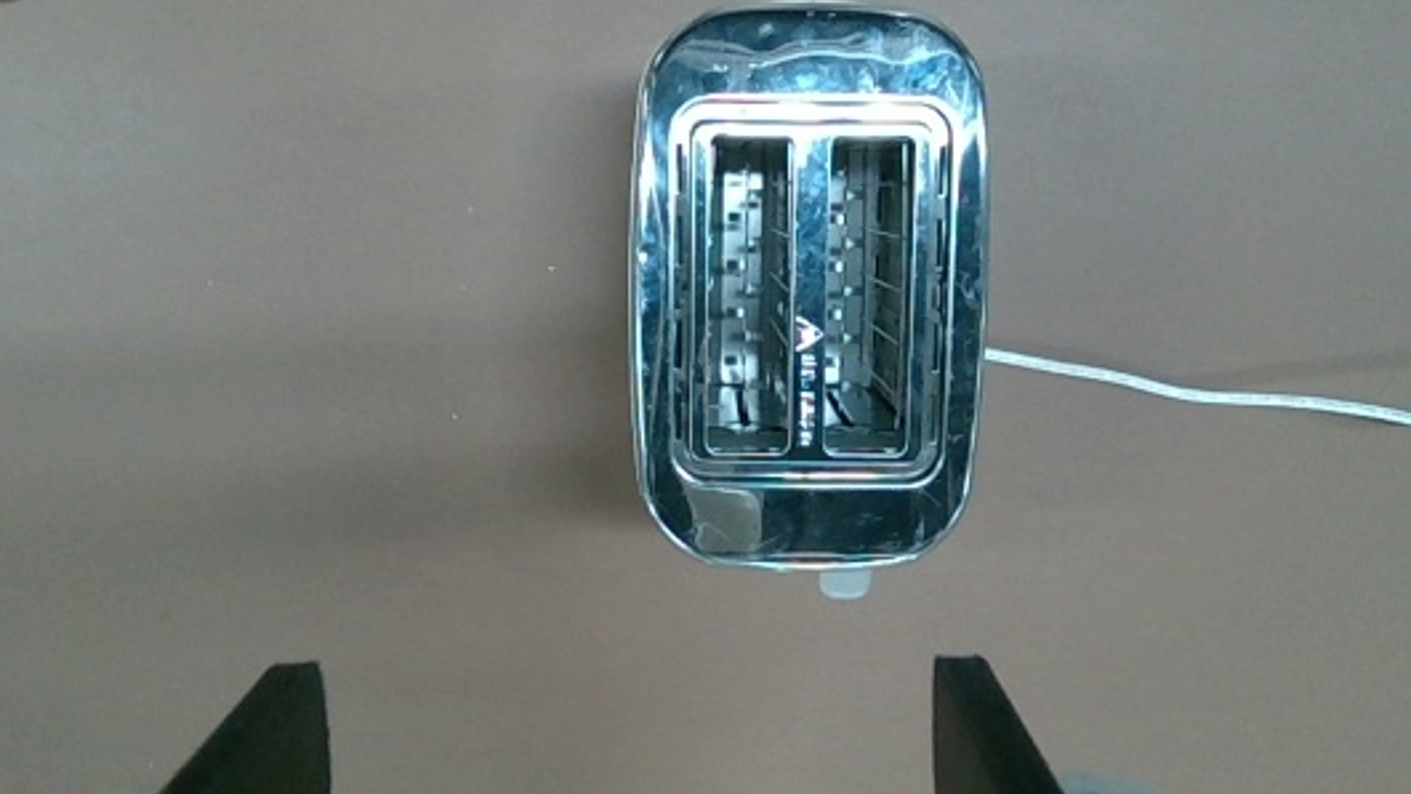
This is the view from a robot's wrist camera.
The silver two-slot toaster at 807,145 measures 154 mm across.
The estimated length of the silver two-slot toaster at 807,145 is 248 mm.
